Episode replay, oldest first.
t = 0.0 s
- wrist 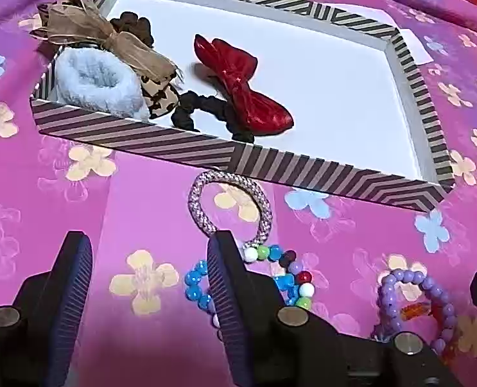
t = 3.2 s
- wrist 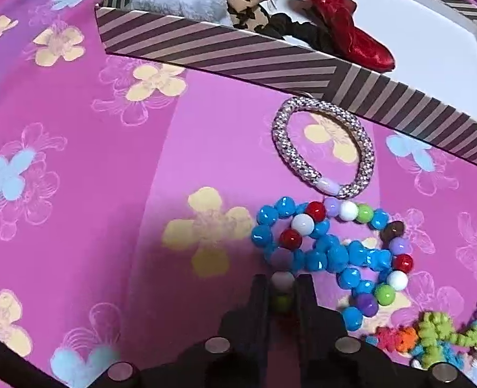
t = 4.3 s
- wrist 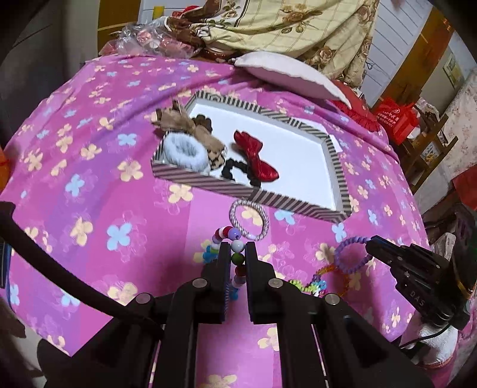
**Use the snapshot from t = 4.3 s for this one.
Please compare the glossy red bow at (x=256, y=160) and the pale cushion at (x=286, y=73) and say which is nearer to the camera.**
glossy red bow

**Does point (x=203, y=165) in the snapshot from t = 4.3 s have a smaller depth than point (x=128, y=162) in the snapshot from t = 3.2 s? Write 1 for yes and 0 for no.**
0

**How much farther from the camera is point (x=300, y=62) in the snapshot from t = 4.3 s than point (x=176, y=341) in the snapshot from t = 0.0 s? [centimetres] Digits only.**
26.3

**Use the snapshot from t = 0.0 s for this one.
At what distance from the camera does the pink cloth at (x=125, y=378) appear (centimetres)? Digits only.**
19.7

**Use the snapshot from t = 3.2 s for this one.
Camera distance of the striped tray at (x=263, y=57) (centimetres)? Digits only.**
15.9

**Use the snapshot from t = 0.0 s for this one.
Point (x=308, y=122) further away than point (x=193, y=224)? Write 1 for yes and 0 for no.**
1

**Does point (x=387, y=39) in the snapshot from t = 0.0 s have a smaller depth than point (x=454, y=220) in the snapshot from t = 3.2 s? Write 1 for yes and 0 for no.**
0

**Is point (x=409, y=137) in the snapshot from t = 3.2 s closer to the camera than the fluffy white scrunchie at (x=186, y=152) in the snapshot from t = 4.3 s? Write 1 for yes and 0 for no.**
1

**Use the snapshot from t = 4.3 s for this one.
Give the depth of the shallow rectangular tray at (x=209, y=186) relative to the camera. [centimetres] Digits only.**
25.7

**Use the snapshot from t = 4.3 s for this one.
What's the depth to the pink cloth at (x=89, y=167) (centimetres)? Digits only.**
22.7

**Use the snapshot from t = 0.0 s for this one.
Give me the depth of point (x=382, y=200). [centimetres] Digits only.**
30.2

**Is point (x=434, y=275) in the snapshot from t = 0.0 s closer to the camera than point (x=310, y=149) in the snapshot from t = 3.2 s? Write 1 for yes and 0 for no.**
0

